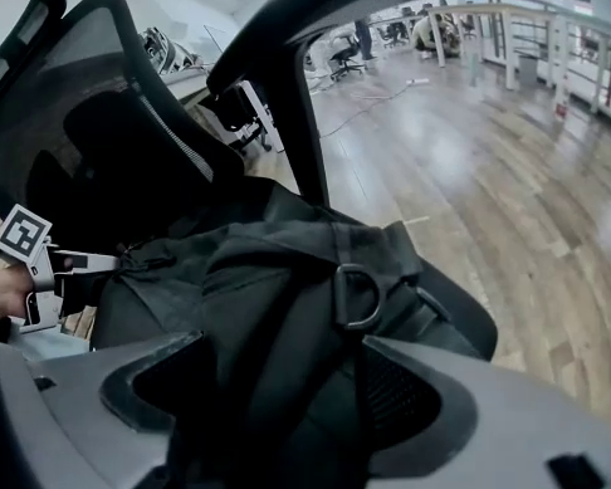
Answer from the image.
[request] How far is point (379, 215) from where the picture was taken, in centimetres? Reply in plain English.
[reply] Measured from the camera, point (379, 215) is 77.9 cm away.
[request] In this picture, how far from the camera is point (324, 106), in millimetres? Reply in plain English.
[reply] The range from the camera to point (324, 106) is 1831 mm.
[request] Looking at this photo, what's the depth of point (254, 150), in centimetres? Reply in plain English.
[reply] The estimated depth of point (254, 150) from the camera is 173.5 cm.
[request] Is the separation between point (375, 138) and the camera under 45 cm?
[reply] No.
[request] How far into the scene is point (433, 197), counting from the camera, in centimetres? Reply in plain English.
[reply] Measured from the camera, point (433, 197) is 71.9 cm away.
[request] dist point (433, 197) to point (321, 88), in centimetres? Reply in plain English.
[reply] distance from point (433, 197) to point (321, 88) is roughly 276.6 cm
